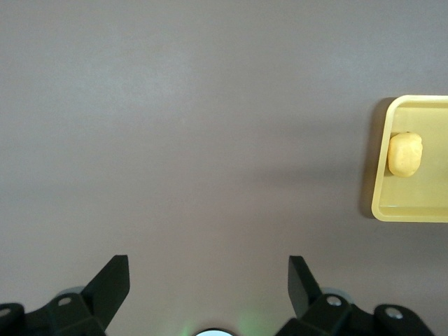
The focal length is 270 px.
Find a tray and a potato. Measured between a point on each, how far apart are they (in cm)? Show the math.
Tray: pixel (417, 197), depth ≈ 58.5 cm
Potato: pixel (404, 152), depth ≈ 51.9 cm
Difference across the image ≈ 11.9 cm
Depth difference = 58.5 - 51.9 = 6.6 cm
Total distance = √(difference across the image² + depth difference²) = √(11.9² + 6.6²) = 13.6 cm
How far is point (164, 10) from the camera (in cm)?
50.7
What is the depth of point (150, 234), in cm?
61.6
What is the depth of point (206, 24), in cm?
51.2
